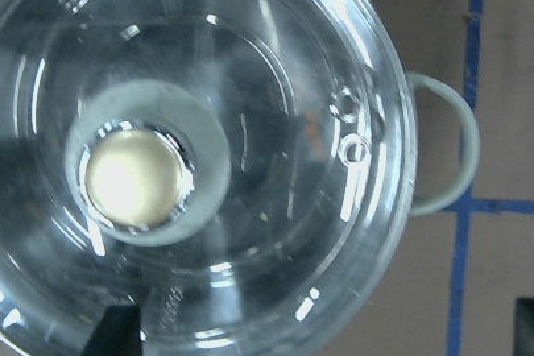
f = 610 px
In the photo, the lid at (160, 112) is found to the left of the gripper.
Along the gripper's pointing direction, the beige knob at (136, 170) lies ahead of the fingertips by 8 cm.
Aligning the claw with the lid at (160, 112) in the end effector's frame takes 6 cm left and 4 cm up.
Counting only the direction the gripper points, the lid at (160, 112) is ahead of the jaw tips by 10 cm.
